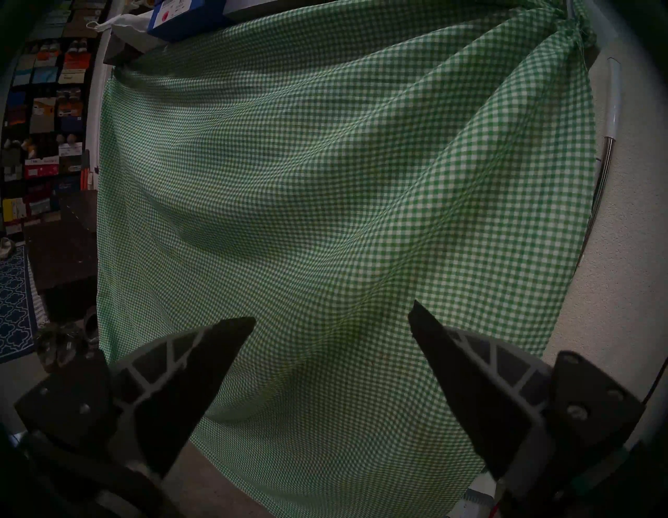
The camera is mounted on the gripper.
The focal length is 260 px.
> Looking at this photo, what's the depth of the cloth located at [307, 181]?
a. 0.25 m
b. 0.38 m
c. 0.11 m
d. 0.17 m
a
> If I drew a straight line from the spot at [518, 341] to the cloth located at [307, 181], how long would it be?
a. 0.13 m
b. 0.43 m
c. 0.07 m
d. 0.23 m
d
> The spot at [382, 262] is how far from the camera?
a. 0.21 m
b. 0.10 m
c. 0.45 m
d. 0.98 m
a
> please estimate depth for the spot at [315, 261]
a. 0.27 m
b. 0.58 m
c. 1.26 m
a
